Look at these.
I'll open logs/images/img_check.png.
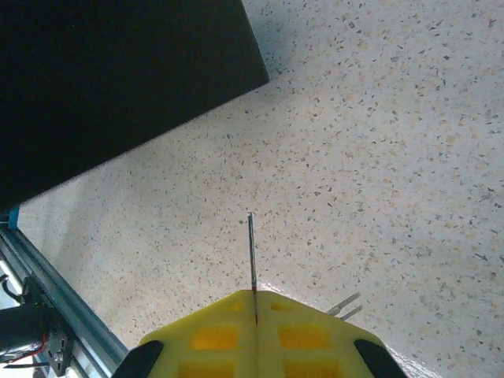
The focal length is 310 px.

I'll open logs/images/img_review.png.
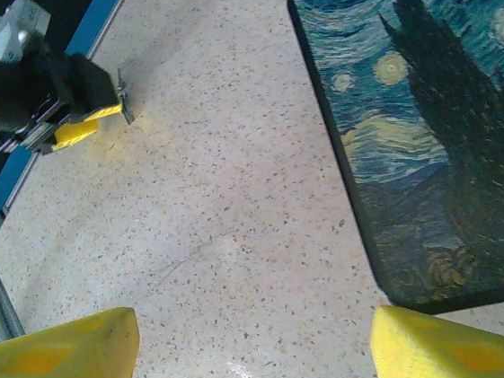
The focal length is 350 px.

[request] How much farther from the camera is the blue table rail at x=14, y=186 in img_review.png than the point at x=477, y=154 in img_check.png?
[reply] 35.3 cm.
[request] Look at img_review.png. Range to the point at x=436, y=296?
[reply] 12.4 cm.
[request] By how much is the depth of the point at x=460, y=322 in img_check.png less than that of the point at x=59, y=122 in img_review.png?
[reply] 13.7 cm.
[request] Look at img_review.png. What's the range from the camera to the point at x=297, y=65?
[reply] 28.3 cm.
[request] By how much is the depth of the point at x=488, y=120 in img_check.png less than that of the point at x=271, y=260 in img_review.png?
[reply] 10.0 cm.
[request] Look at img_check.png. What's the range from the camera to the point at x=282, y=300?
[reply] 8.3 cm.
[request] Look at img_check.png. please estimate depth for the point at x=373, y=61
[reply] 19.2 cm.
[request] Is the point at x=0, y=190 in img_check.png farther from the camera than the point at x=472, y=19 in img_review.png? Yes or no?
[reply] No.
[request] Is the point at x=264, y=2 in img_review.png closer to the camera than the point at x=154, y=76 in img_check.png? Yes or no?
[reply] No.
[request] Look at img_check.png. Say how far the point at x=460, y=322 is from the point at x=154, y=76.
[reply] 19.5 cm.
